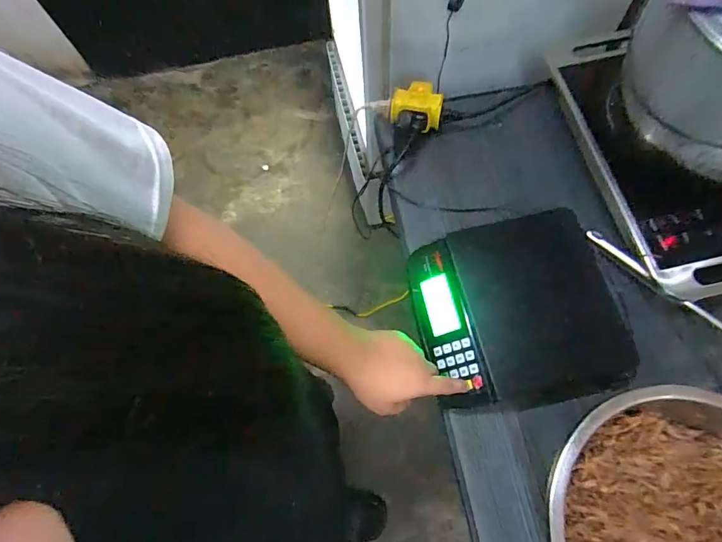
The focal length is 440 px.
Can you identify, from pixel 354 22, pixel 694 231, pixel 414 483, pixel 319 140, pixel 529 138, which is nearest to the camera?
pixel 694 231

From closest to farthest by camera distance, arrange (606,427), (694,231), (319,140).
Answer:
(606,427) < (694,231) < (319,140)

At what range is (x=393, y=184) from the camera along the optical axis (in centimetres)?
67.9

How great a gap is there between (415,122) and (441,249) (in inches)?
8.70

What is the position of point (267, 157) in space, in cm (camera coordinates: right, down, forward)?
(-33.1, -40.5, 157.6)

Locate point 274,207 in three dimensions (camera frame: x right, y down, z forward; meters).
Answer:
(-0.302, -0.223, 1.554)

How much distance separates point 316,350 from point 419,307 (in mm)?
213

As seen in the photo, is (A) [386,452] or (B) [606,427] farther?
(A) [386,452]

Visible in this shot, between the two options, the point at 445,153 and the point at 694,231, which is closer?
the point at 694,231

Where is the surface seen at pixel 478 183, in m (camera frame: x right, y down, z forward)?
(0.180, -0.134, 0.667)

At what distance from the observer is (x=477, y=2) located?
0.996 m

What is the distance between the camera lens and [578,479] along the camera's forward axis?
465 millimetres

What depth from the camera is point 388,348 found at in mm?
459

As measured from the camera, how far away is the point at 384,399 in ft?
1.516

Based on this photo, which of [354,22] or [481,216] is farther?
[354,22]

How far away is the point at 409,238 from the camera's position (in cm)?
67.4

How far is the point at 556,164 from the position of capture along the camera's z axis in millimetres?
630

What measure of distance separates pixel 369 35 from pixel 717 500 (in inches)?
50.61

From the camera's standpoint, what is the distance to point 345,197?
1.470 meters

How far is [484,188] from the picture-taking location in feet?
2.175

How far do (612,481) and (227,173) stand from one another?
150.2 cm

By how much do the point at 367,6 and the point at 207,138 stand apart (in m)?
0.790

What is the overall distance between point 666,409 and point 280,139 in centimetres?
148.3
